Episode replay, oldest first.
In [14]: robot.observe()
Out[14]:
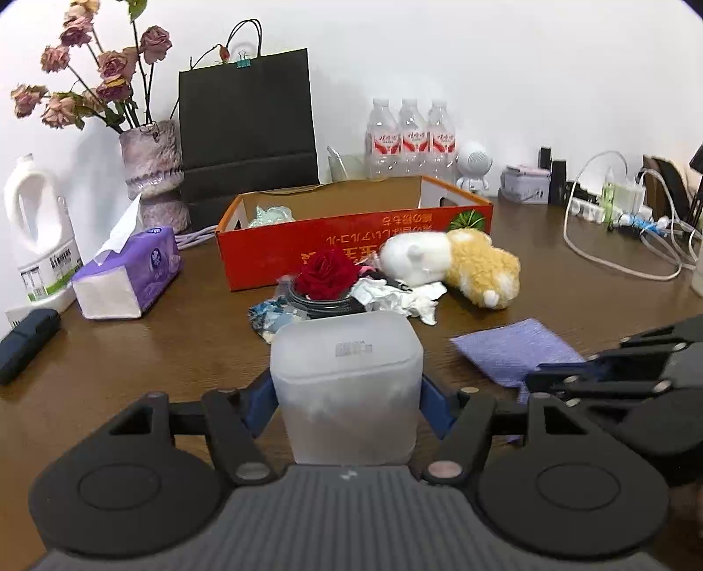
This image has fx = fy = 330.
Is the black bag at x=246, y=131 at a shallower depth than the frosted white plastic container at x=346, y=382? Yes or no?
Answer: No.
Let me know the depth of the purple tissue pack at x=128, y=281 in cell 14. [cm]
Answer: 29.2 centimetres.
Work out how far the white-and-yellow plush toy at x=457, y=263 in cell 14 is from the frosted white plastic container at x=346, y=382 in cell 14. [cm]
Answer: 21.4 centimetres.
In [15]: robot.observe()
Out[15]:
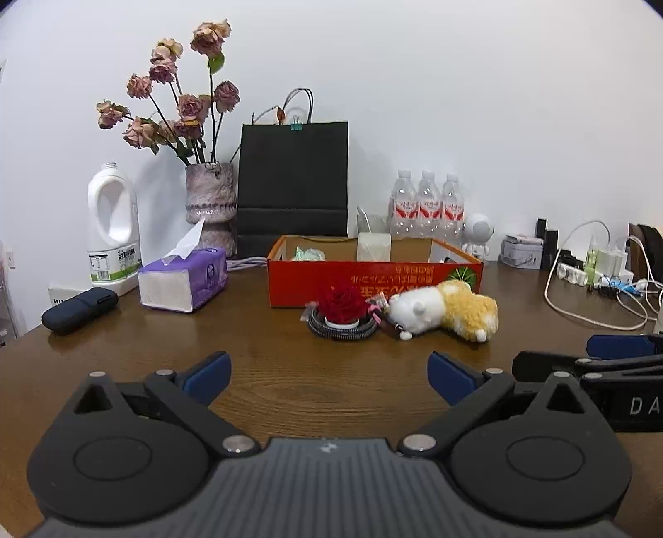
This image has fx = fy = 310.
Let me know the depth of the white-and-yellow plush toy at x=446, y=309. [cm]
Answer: 35.4 centimetres.
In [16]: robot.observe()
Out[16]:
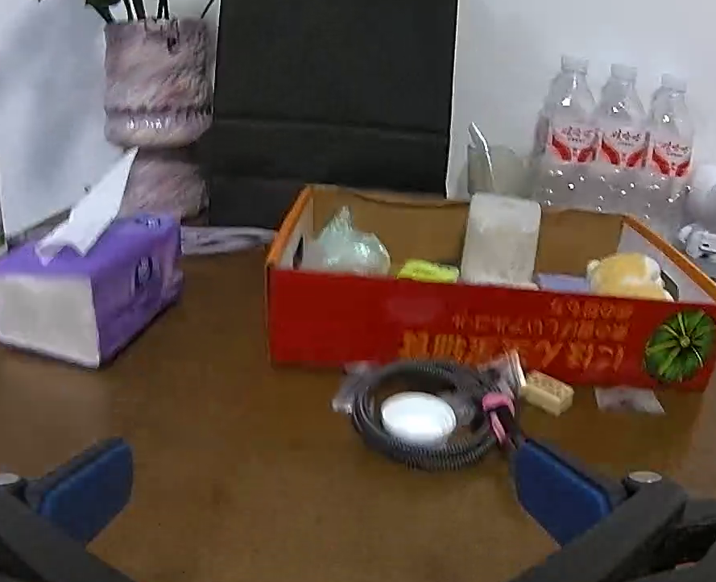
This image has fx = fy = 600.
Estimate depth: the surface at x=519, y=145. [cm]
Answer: 69.3 centimetres.
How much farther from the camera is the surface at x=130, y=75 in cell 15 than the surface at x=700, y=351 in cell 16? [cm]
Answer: 30.3 centimetres.
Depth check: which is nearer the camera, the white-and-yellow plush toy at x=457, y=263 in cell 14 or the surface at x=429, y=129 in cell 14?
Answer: The white-and-yellow plush toy at x=457, y=263 in cell 14.
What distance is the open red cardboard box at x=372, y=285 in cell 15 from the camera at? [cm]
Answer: 43.2 centimetres.
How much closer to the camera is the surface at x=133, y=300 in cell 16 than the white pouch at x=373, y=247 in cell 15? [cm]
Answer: 16.6 centimetres.
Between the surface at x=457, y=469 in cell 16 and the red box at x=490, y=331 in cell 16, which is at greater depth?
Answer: The red box at x=490, y=331 in cell 16.
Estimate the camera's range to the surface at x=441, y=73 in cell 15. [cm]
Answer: 65.4 centimetres.
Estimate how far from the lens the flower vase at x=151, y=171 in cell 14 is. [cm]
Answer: 51.1 centimetres.
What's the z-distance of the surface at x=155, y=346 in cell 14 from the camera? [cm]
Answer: 27.1 centimetres.
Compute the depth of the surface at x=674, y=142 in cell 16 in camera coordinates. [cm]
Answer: 61.4 centimetres.
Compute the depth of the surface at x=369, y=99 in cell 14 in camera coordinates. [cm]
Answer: 60.1 centimetres.
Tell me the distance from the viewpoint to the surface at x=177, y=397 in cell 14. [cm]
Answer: 21.5 centimetres.
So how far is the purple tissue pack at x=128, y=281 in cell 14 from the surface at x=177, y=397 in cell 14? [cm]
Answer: 16.1 centimetres.
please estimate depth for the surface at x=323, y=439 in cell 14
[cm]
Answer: 12.3 centimetres.
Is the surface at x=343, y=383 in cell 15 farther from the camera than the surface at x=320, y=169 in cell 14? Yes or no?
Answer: No.
